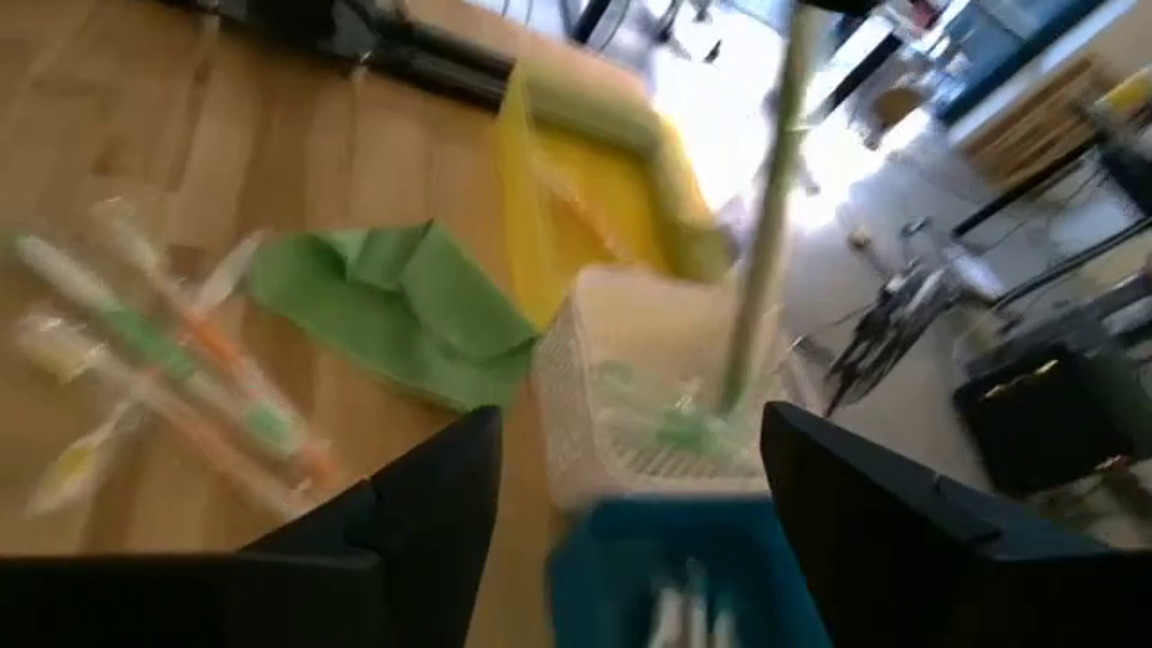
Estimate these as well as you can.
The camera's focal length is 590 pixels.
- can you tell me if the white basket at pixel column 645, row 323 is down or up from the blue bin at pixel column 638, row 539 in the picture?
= up
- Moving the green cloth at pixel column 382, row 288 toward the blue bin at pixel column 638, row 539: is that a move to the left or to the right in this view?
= right
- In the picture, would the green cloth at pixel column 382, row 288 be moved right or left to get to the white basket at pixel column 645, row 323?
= right
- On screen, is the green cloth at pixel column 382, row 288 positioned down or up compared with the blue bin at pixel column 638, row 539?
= up
